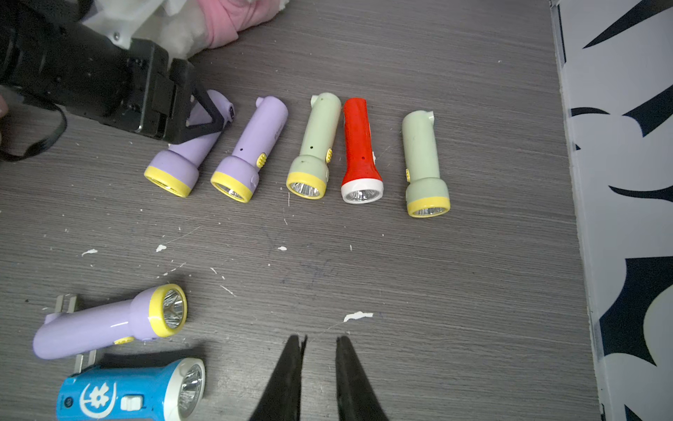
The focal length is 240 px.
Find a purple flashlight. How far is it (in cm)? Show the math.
Position in the image: (235, 179)
Opposite edges: (226, 195), (280, 101)
Size in the image = sqrt((280 - 226)**2 + (195 - 101)**2) = 108 px
Real size ~ 11.9 cm
Depth = focal length * real size / size in the image = 240 * 11.9 / 108 = 26.4 cm
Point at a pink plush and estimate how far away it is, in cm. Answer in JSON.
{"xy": [232, 16], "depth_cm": 27.2}
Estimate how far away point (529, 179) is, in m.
0.31
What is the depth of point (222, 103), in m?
0.27
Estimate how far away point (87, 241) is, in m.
0.27
